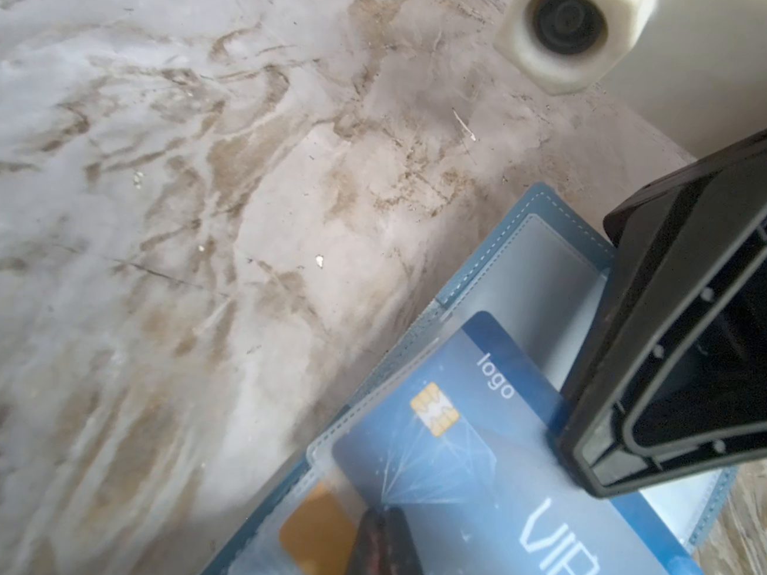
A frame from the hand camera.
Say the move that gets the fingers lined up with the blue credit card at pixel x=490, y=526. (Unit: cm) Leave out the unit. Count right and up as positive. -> +2.5, +0.3
